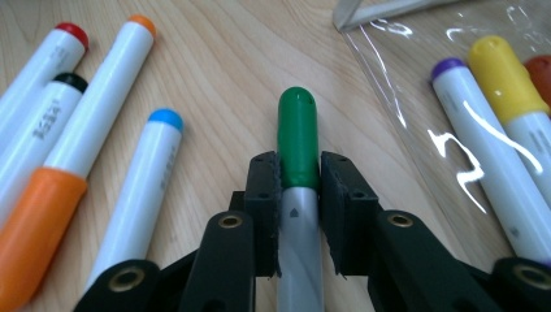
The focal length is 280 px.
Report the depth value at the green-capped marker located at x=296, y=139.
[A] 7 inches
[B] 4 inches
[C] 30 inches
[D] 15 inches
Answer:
[B]
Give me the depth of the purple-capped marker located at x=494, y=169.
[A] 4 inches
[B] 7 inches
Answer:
[A]
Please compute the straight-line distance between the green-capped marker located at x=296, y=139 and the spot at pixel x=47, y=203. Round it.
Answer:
3 inches
